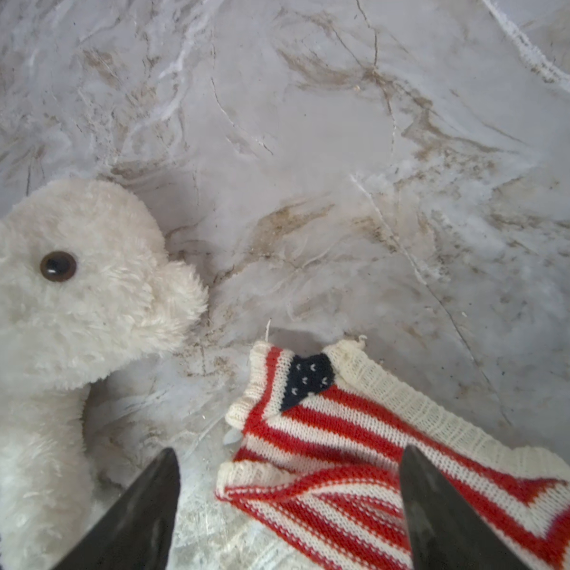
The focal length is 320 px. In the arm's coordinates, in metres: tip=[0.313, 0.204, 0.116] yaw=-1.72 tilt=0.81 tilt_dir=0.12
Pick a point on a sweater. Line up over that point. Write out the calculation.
Sweater: pixel (359, 433)
Going straight down, the gripper lands at: (332, 428)
Error right in the image ≈ 0.015 m
Error up in the image ≈ -0.003 m
Image right, in the arm's axes = (cos(yaw), sin(yaw)) = (cos(-1.72), sin(-1.72)) = (-0.149, -0.989)
Image up, in the arm's axes = (-sin(yaw), cos(yaw)) = (0.989, -0.149)
Move = error right · image right + error up · image up = 0.015 · (-0.149, -0.989) + (-0.003) · (0.989, -0.149) = (-0.005, -0.014) m
Target = tip + move = (0.313, 0.204) + (-0.005, -0.014) = (0.308, 0.190) m
Length of the move = √((-0.005)² + (-0.014)²) = 0.015 m
Lined up before moving (within 0.02 m)? 0.015 < 0.02, so yes
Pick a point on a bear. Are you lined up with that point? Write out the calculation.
Bear: pixel (13, 346)
Going straight down, the gripper lands at: (332, 428)
Error right in the image ≈ -0.154 m
Error up in the image ≈ 0.042 m
Image right, in the arm's axes = (cos(yaw), sin(yaw)) = (cos(-1.72), sin(-1.72)) = (-0.149, -0.989)
Image up, in the arm's axes = (-sin(yaw), cos(yaw)) = (0.989, -0.149)
Move = error right · image right + error up · image up = -0.154 · (-0.149, -0.989) + 0.042 · (0.989, -0.149) = (0.064, 0.146) m
Target = tip + move = (0.313, 0.204) + (0.064, 0.146) = (0.377, 0.350) m
Length of the move = √(0.064² + 0.146²) = 0.159 m
Lined up (within 0.02 m)? 0.159 ≥ 0.02, so no
